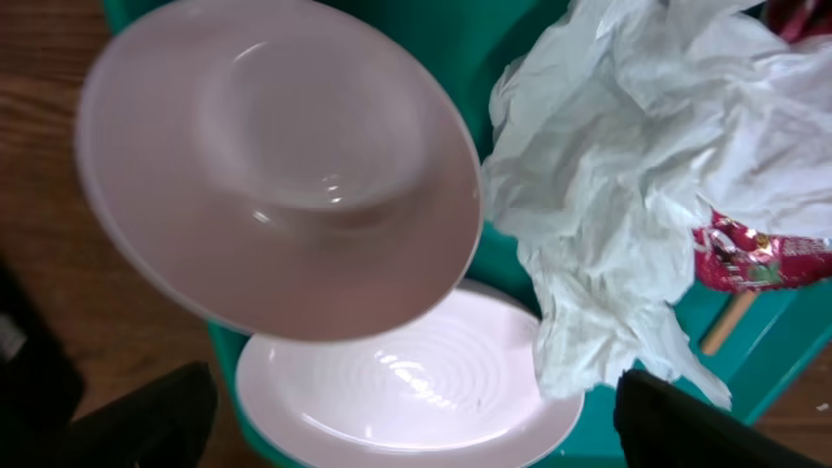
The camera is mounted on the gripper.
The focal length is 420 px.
Robot, is the white plate at pixel 414,397 under 9cm from your finger tips? Answer: No
